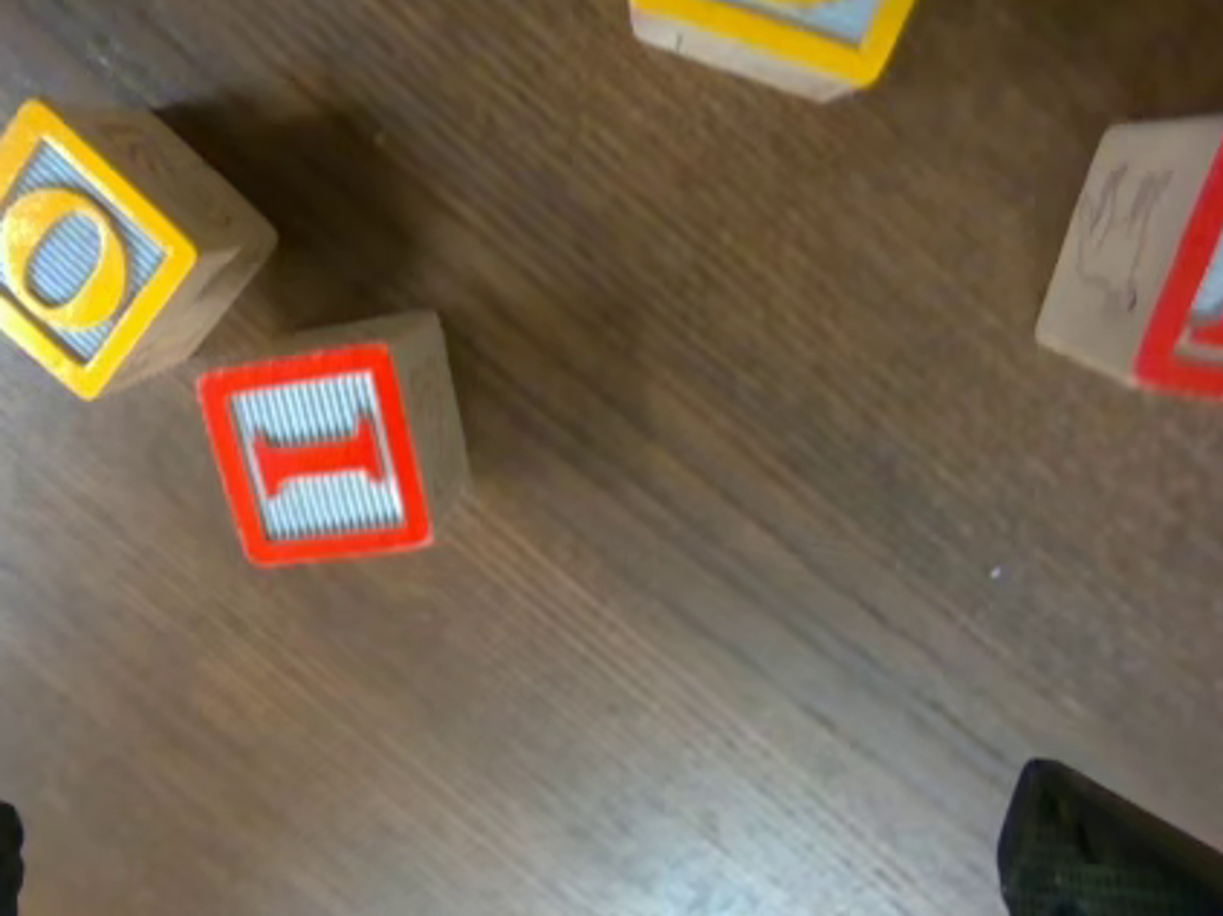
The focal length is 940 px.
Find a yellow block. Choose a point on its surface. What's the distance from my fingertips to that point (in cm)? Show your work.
Where the fingertips would meet: at (470, 839), depth ≈ 9.5 cm
Yellow block: at (105, 247), depth ≈ 12.8 cm
Ahead = object depth - fingertip depth = 12.8 - 9.5 = 3.3 cm
Right of the fingertips ≈ -5.0 cm
Down from the fingertips ≈ -6.9 cm
Distance = √(ahead² + right² + down²) = √(3.3² + (-5.0)² + (-6.9)²) = 9.1 cm
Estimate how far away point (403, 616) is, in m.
0.175
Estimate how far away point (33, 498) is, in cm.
18.1
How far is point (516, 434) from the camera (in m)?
0.159
